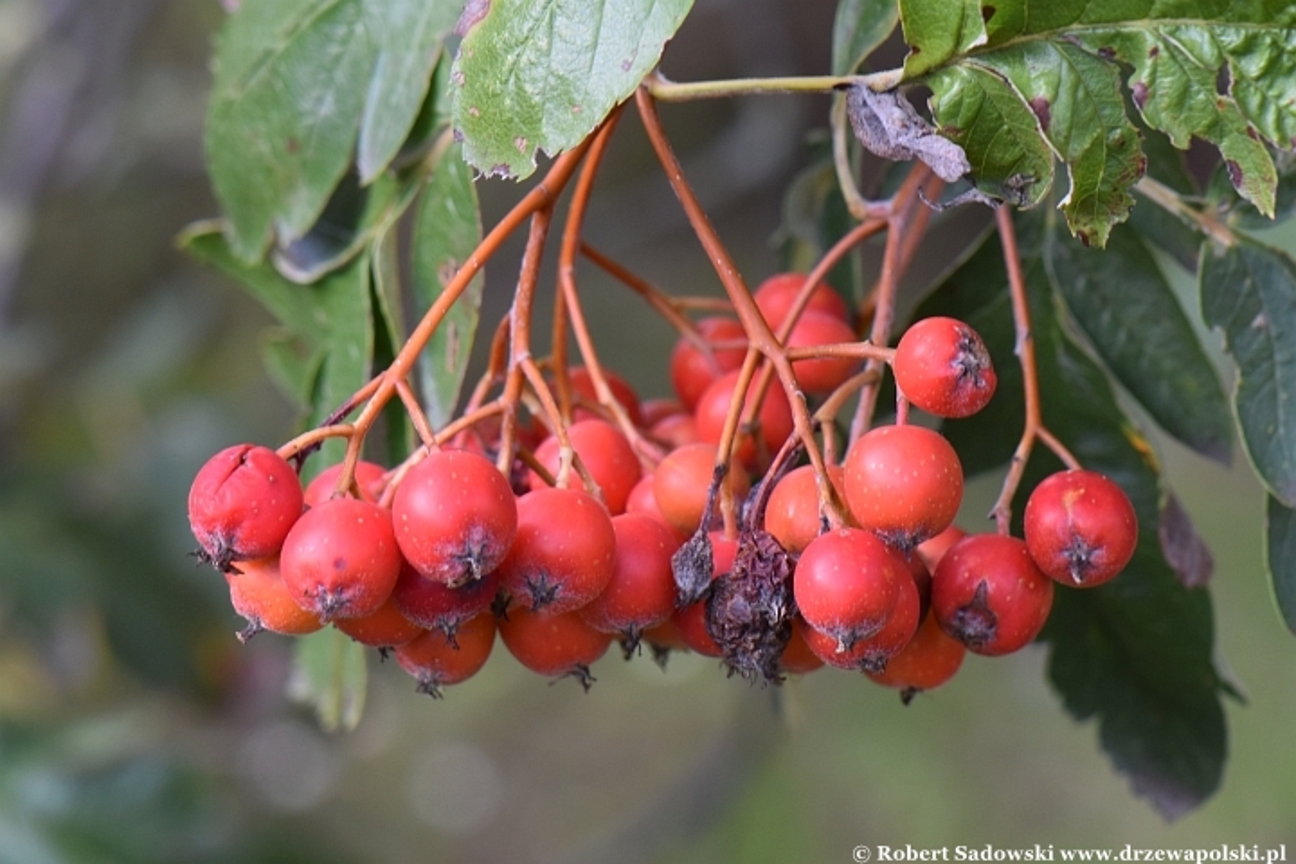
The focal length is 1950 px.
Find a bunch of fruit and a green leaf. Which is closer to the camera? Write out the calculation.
Bunch of fruit: at (672, 526), depth ≈ 16.9 cm
Green leaf: at (1124, 616), depth ≈ 20.9 cm
Compare the depths: 16.9 < 20.9
Closer: bunch of fruit
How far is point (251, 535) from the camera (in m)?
0.15
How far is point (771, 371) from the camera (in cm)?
16.6
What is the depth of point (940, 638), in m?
0.17
